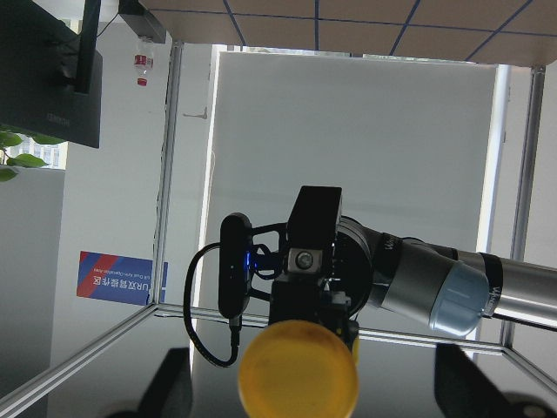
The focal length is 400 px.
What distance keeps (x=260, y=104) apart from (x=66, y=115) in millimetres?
1526

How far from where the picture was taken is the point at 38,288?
2699 mm

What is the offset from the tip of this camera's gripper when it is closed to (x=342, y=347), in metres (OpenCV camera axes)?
(0.016, 0.004, 0.021)

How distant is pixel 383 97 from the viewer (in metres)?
2.493

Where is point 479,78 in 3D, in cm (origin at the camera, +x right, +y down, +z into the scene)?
(120.3, -78.5, 243.5)

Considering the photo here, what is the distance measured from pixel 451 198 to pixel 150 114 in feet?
6.342

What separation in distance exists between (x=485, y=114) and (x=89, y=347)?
2415 millimetres

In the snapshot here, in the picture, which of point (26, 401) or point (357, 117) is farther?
point (357, 117)

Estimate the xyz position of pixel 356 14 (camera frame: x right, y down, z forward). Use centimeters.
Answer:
(19.9, -51.0, 106.0)

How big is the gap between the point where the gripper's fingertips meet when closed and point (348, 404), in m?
0.035

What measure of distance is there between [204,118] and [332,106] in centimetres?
80.5

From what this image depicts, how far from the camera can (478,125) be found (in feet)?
8.006

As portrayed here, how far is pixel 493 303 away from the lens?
1.687 feet

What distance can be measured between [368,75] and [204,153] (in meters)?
1.132

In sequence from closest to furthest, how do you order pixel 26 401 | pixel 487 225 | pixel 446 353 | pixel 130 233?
pixel 446 353, pixel 26 401, pixel 487 225, pixel 130 233

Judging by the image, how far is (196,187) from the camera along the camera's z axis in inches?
100.86

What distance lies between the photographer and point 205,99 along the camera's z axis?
2.551 meters

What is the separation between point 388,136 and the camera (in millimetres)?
2493

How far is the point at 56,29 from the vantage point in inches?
42.97

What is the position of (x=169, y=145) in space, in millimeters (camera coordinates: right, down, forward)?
(-374, -213, 1365)

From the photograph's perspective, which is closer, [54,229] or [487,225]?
[487,225]

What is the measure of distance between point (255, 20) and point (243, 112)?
1.437 m

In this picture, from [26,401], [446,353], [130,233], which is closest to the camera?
[446,353]

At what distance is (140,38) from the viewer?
1396 mm

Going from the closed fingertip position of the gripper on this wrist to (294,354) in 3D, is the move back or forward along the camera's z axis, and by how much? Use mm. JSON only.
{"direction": "forward", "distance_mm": 20}

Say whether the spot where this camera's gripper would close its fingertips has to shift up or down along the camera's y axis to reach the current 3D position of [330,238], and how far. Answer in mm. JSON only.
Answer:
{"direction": "up", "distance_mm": 40}

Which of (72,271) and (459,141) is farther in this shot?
(72,271)
